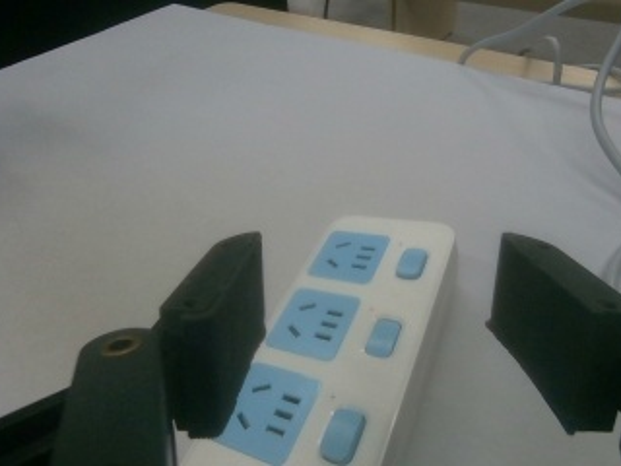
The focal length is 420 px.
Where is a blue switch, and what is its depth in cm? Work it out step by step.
Location: (344, 428)
Endpoints: (327, 431), (358, 441)
Size in the image = sqrt((358 - 327)^2 + (441 - 431)^2) = 33 px
Actual size ≈ 1.1 cm
Depth = focal length * actual size / size in the image = 420 * 1.1 / 33 = 14.0 cm
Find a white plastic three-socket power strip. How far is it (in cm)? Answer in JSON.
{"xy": [332, 385], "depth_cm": 16.2}
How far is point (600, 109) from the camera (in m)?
0.309
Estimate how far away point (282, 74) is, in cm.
43.5
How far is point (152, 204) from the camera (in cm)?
30.3
